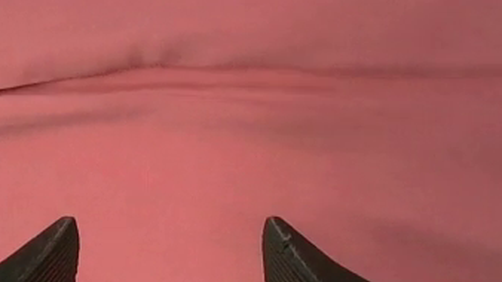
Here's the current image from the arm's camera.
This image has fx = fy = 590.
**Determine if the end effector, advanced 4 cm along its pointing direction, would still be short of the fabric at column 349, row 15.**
yes

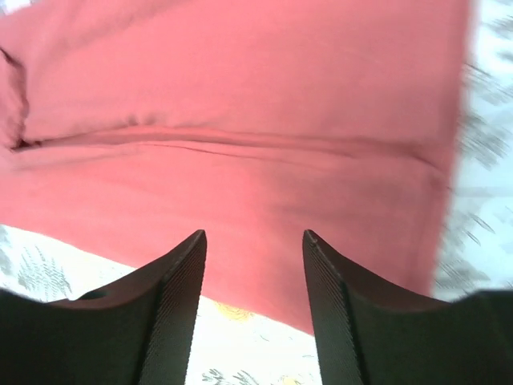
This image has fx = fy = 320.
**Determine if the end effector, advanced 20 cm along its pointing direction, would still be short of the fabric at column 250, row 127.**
no

